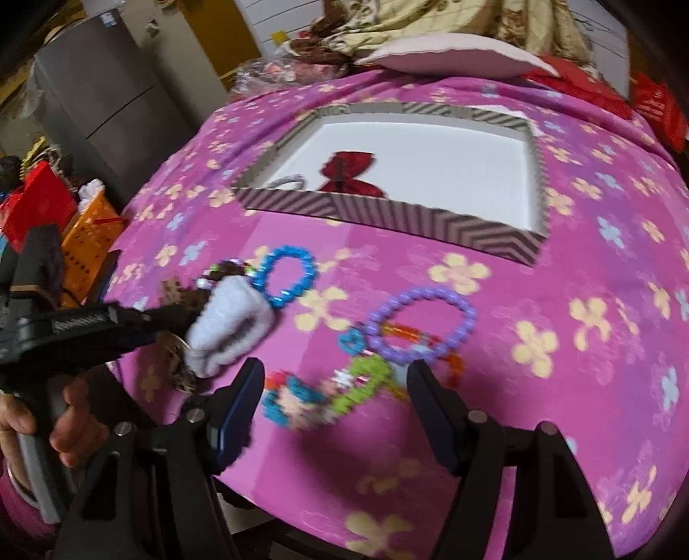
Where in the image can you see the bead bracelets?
(344,383)

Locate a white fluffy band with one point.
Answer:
(228,327)

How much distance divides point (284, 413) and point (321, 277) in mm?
113

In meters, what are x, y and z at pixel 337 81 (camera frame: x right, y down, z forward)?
(0.013, -0.593, 0.556)

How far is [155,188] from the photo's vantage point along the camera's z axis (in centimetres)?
54.9

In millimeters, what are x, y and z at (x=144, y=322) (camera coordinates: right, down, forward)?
(-140, 21, 159)

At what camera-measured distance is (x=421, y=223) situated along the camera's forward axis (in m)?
0.195

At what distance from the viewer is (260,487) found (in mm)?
144

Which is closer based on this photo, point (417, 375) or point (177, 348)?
point (417, 375)

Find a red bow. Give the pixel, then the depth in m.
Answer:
(349, 174), 0.268 m

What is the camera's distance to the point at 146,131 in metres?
0.930

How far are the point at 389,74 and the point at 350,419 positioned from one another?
695 mm

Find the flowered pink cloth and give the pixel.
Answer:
[581, 336]

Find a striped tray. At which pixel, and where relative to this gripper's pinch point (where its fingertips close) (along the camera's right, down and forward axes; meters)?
(387, 217), offset (0.045, -0.100, 0.080)

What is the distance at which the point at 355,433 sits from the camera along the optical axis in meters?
0.149

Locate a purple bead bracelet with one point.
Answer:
[424, 323]

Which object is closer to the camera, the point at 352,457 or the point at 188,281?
the point at 352,457

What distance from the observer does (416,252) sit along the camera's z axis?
206 millimetres

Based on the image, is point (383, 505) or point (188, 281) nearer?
point (383, 505)

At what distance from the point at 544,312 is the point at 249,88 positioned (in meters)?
1.040

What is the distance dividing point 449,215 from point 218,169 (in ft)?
1.387

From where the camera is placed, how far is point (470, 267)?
0.603 ft

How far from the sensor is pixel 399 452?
13.5 centimetres
